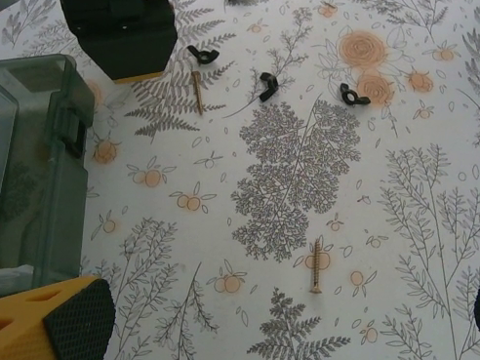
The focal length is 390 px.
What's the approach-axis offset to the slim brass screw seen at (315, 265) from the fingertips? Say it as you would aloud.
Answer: Twelve centimetres.
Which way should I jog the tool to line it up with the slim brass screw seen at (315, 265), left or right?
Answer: Right.
